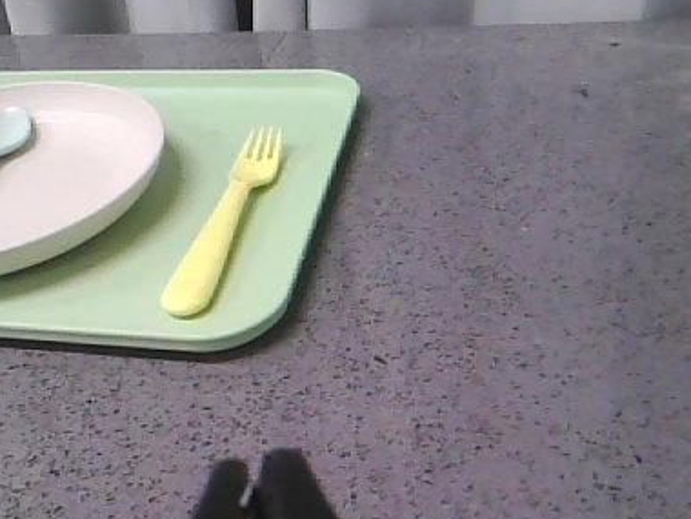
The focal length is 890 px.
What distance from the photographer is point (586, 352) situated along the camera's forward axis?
0.359 meters

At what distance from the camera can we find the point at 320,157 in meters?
0.500

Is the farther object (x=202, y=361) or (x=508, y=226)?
(x=508, y=226)

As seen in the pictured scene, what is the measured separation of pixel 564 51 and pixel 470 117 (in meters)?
0.107

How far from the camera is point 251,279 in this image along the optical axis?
1.338 feet

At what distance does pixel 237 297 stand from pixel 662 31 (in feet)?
1.215

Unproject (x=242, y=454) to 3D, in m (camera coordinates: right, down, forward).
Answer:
(-0.037, 0.071, 0.322)

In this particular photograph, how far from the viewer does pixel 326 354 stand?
0.366 meters

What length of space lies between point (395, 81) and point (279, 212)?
0.554ft

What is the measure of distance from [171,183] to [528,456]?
0.260m

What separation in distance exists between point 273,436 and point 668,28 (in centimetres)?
42.8

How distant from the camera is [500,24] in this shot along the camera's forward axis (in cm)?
64.5

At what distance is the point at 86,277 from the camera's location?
16.43 inches

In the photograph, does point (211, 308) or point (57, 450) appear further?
point (211, 308)

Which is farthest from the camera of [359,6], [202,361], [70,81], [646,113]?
[359,6]

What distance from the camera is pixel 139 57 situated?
652mm

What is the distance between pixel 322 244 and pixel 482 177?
9.8cm

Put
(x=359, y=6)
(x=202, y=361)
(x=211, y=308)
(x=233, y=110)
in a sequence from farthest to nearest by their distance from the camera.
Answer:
(x=359, y=6) > (x=233, y=110) > (x=211, y=308) > (x=202, y=361)

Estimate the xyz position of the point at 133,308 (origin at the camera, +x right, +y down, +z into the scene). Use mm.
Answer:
(-95, 22, 396)

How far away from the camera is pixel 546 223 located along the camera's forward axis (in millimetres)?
436

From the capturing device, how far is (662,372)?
0.347 meters

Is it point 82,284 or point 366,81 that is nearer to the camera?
point 82,284

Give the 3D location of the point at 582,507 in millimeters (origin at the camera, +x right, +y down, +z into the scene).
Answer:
(76, 80, 297)
